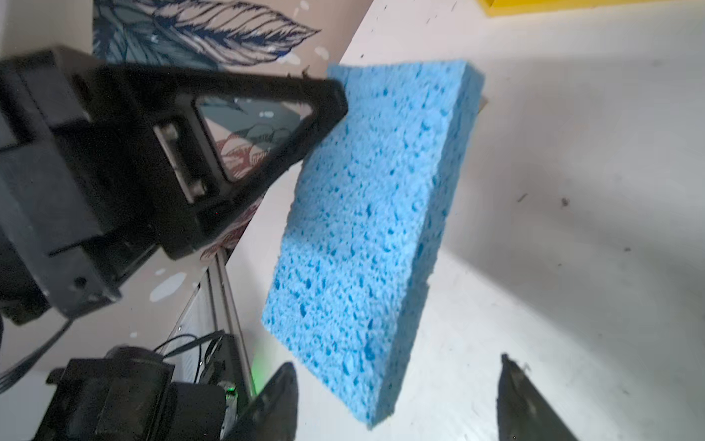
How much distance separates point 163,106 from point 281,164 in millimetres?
44

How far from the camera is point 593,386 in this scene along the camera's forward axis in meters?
0.153

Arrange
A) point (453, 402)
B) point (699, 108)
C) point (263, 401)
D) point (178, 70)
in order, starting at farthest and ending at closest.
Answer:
point (453, 402)
point (699, 108)
point (178, 70)
point (263, 401)

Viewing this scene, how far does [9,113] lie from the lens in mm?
95

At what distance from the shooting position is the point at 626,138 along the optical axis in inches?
6.71

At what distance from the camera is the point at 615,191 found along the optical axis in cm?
16.8

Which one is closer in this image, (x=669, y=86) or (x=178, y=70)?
(x=178, y=70)

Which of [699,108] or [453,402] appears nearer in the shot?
[699,108]

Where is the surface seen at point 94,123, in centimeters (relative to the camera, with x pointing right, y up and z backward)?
(-7.1, 2.6, -10.2)

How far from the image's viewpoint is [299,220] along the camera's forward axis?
0.524 feet

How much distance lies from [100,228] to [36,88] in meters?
0.037

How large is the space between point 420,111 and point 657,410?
154 mm

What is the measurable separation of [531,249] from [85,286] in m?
0.205

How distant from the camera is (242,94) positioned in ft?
0.441

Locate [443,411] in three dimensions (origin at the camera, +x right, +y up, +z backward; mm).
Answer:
(57, -108, -211)

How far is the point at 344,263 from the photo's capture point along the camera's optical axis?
0.439ft

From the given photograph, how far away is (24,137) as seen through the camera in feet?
0.317

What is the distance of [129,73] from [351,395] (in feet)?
0.412

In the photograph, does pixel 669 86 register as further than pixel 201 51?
No

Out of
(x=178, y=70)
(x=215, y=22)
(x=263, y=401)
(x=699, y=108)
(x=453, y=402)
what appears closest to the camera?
(x=263, y=401)

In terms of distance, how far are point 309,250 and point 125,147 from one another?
74 millimetres

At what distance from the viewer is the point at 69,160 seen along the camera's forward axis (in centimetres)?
10.2

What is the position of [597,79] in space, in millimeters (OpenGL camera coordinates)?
(161, 86, -193)
